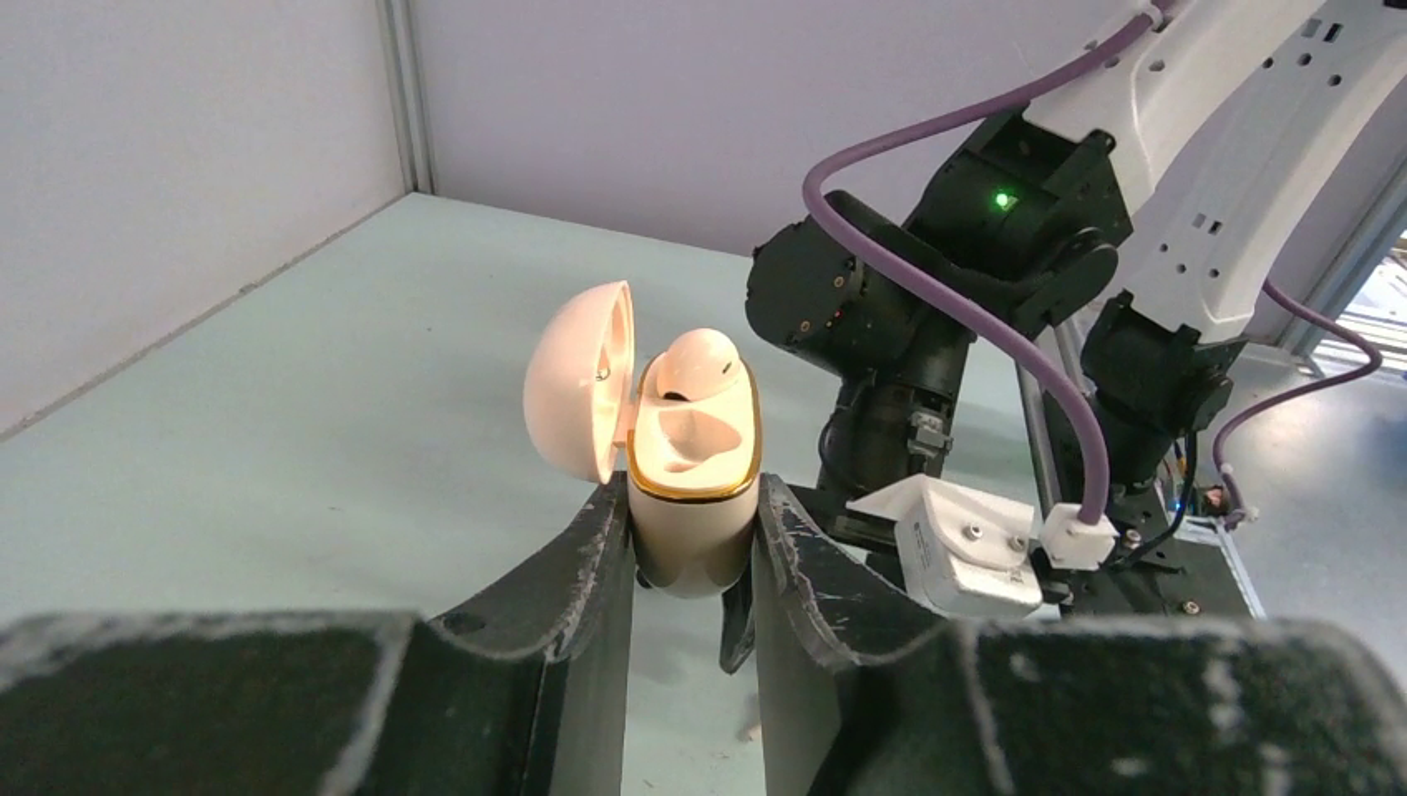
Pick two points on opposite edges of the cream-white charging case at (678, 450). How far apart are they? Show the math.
Real span ≈ 5.1 cm
Edge pixels: (559, 311), (751, 535)
Apparent span = sqrt((751 - 559)^2 + (535 - 311)^2) = 295 px
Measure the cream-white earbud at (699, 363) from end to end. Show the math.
Real span ≈ 1.7 cm
Edge pixels: (657, 378), (737, 351)
Apparent span = sqrt((737 - 657)^2 + (378 - 351)^2) = 84 px
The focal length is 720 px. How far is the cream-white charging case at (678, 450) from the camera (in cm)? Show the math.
Depth = focal length * real span / apparent span = 720 * 5.1 / 295 = 12.4 cm
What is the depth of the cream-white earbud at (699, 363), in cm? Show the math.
Depth = focal length * real span / apparent span = 720 * 1.7 / 84 = 14.6 cm
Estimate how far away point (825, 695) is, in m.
0.06
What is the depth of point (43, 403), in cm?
50.5
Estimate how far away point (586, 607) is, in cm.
8.3
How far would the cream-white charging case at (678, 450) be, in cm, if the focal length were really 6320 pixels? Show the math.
Depth = focal length * real span / apparent span = 6320 * 5.1 / 295 = 109.3 cm
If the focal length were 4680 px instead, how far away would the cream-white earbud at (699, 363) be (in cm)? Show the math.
Depth = focal length * real span / apparent span = 4680 * 1.7 / 84 = 94.7 cm
